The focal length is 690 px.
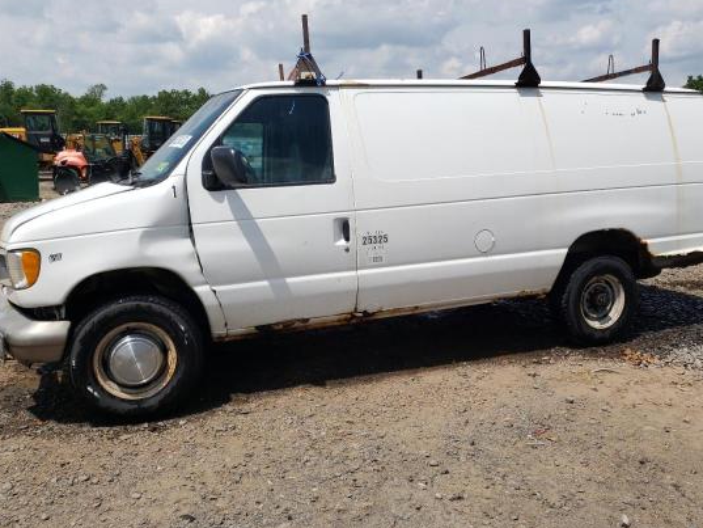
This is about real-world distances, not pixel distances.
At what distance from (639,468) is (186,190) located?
3.29 m

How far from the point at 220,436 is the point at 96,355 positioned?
99 centimetres

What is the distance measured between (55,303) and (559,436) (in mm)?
3314

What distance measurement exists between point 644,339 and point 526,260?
1.57 m

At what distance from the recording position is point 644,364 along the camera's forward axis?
18.4 ft

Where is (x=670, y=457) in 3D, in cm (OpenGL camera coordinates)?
(188, -114, -400)

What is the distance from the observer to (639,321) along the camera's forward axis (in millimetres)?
6787

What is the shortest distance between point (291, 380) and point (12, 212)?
13604 millimetres

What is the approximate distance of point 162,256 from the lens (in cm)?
458

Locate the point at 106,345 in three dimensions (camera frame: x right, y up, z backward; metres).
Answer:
(-1.62, -0.54, -4.59)

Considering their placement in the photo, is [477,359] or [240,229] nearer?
[240,229]

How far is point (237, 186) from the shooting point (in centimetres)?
470

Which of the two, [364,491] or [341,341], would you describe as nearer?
[364,491]

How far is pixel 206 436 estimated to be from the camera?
4433mm

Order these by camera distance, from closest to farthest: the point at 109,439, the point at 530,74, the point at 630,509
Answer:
the point at 630,509
the point at 109,439
the point at 530,74

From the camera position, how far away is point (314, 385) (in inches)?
208

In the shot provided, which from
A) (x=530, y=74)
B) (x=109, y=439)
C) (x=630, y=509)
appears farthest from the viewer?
(x=530, y=74)

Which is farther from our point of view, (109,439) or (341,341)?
(341,341)

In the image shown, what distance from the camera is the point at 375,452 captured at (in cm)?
412

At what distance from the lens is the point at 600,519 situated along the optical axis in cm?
340

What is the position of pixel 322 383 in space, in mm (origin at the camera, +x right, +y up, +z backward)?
(-222, -923, -5334)

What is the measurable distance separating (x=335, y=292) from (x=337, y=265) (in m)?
0.20

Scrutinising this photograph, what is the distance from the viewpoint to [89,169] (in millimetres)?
21473
